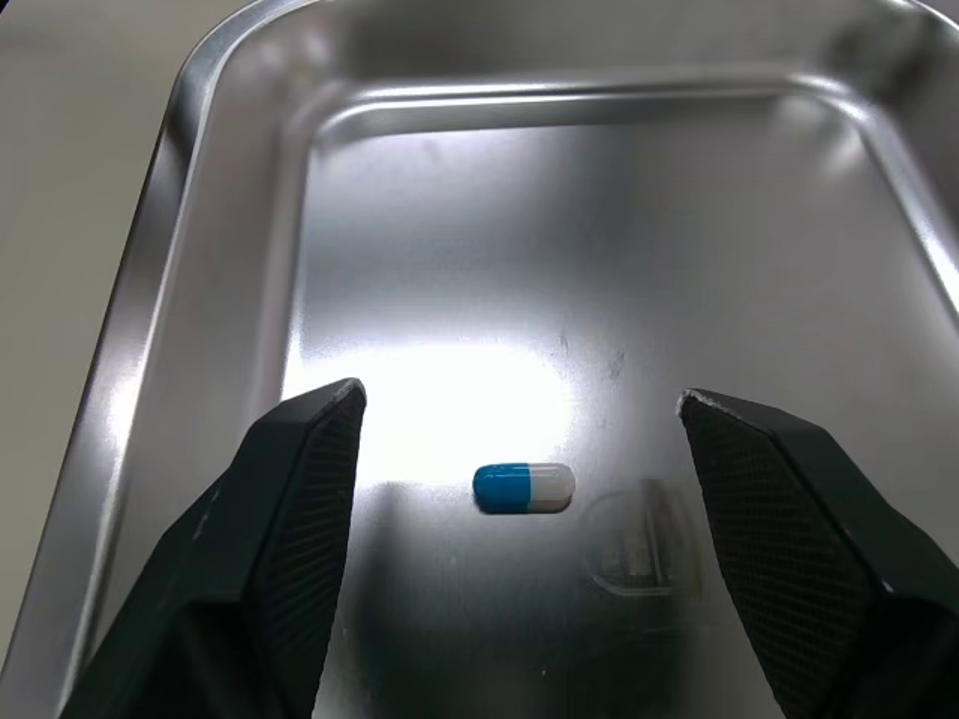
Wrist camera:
<question>Measure the blue-white capsule for me, longest side. Use meters. Digits only.</question>
<answer>0.020</answer>
<question>Along the viewing direction, how far away is the blue-white capsule? Use meters. Digits only.</question>
<answer>0.115</answer>
